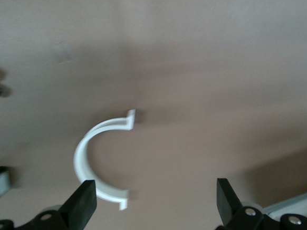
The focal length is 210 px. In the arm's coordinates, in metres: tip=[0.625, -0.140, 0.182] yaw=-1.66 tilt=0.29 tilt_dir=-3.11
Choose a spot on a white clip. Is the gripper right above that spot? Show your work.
White clip: at (81, 159)
Going straight down, the gripper lands at: (159, 101)
Gap right in the image ≈ -0.142 m
Gap up in the image ≈ -0.099 m
Image right, in the arm's axes = (cos(yaw), sin(yaw)) = (cos(-1.66), sin(-1.66)) = (-0.089, -0.996)
Image up, in the arm's axes = (-sin(yaw), cos(yaw)) = (0.996, -0.089)
Move = gap right × image right + gap up × image up = -0.142 × (-0.089, -0.996) + (-0.099) × (0.996, -0.089) = (-0.086, 0.150) m
Target = tip + move = (0.625, -0.140) + (-0.086, 0.150) = (0.539, 0.010) m
Distance to move = √((-0.086)² + 0.150²) = 0.173 m
Lined up (within 0.02 m)? 0.173 ≥ 0.02, so no
